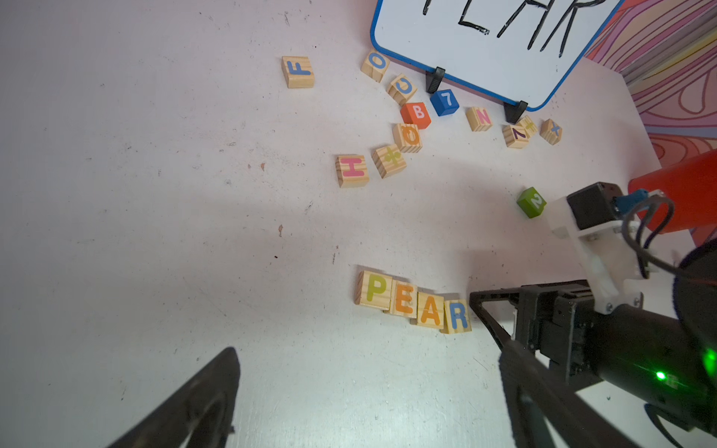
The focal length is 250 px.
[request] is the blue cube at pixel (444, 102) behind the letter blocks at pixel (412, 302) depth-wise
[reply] yes
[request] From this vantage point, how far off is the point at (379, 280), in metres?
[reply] approximately 0.238 m
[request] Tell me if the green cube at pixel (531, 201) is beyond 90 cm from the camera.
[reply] no
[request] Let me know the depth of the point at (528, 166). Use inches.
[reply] approximately 15.2 in
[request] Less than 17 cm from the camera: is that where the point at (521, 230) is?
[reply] no
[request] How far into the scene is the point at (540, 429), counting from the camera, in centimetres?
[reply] approximately 7.6 cm
